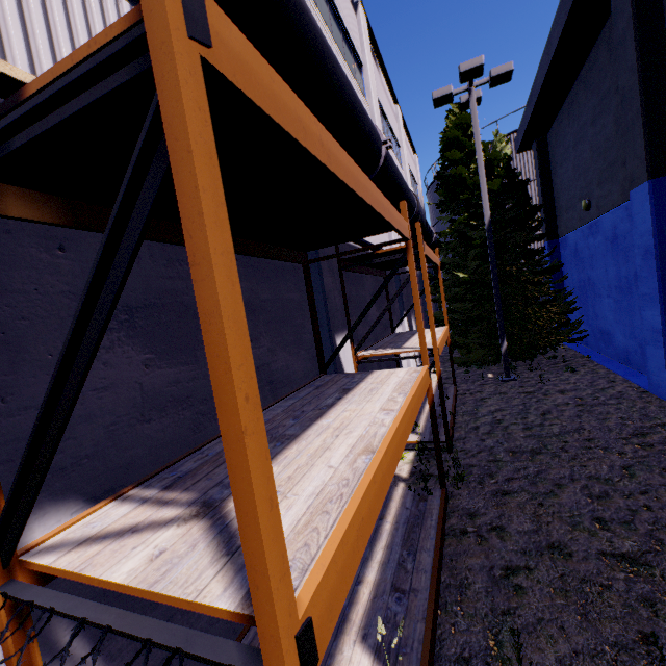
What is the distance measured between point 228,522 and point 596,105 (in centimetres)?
1491

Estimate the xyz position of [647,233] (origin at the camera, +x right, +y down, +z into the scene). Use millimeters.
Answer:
(7245, -2287, 7664)

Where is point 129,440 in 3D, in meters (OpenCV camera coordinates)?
(-1.63, 0.86, 2.67)

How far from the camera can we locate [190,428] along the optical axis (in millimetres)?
3240

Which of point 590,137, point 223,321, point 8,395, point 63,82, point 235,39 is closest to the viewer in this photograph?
point 223,321

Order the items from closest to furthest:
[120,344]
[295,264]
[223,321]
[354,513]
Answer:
1. [223,321]
2. [354,513]
3. [120,344]
4. [295,264]

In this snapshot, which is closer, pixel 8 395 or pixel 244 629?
pixel 8 395

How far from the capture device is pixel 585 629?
3.14 m

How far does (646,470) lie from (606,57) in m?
11.3

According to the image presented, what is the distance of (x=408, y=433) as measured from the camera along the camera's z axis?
3258mm

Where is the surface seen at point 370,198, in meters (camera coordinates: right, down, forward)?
(0.34, -1.22, 3.01)

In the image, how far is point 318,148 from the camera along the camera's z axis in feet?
6.39

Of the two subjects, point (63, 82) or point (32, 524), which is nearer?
point (63, 82)

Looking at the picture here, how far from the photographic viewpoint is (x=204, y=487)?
236 centimetres

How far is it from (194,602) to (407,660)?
8.64 ft

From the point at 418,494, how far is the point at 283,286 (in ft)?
12.9

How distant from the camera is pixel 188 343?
3344 mm

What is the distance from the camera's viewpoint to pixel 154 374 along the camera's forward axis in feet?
9.67

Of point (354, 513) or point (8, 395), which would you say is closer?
point (354, 513)

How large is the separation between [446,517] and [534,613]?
1.67m

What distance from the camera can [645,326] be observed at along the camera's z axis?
326 inches

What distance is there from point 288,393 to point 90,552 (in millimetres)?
3045

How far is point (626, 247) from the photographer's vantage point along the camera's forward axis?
9797 mm
